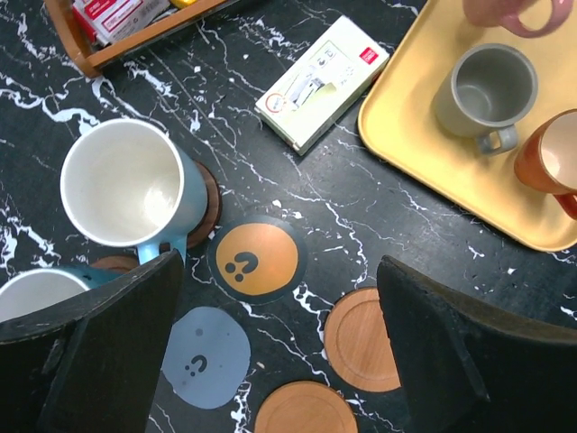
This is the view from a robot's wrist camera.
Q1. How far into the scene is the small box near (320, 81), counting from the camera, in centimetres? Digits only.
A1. 29.8

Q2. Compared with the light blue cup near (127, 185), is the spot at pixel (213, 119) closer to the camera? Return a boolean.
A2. false

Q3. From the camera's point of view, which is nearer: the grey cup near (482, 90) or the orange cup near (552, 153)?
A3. orange cup

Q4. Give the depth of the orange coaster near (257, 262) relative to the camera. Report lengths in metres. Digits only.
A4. 0.324

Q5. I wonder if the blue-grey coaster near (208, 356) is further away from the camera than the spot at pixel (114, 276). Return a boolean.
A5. true

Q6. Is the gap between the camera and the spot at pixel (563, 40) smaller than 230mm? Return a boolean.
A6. false

